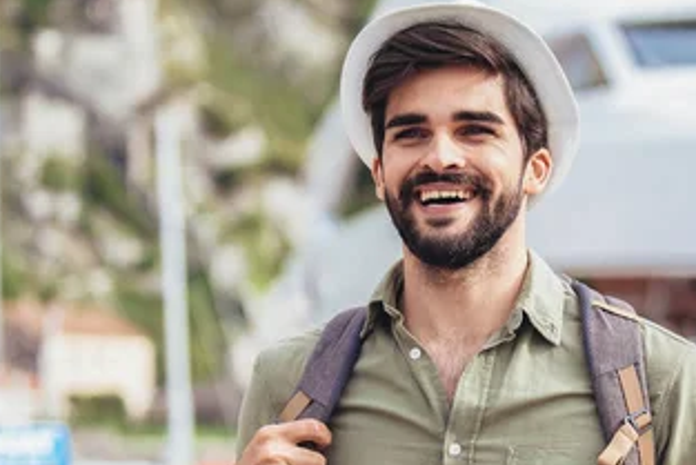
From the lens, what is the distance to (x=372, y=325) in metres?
2.40

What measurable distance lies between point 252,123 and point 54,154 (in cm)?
933

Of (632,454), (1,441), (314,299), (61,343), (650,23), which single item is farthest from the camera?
(61,343)

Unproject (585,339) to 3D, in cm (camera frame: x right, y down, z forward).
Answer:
(28, 12, 225)

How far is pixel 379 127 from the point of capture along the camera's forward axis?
240 centimetres

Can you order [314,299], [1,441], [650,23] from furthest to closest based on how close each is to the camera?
[314,299] → [650,23] → [1,441]

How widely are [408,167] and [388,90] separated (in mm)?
126

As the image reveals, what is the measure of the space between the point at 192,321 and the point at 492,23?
237 feet

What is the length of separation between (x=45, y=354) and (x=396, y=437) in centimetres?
6575

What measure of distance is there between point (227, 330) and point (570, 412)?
72854mm

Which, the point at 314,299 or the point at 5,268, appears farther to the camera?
the point at 5,268

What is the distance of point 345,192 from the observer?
1327cm

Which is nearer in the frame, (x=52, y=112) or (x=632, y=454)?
(x=632, y=454)

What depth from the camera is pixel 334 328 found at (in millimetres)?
2407

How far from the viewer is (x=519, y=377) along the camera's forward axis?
226cm

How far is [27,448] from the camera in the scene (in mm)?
4915

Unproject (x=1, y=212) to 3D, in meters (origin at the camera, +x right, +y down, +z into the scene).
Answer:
(-12.74, -0.73, 72.87)

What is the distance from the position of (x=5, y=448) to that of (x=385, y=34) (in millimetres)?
2751

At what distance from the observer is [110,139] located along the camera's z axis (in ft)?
250

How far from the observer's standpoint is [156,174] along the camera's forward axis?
3028 inches

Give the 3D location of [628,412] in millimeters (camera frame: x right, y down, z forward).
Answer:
(316, 203, 2191)

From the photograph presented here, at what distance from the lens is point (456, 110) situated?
2.27 meters

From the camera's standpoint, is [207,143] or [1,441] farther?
[207,143]
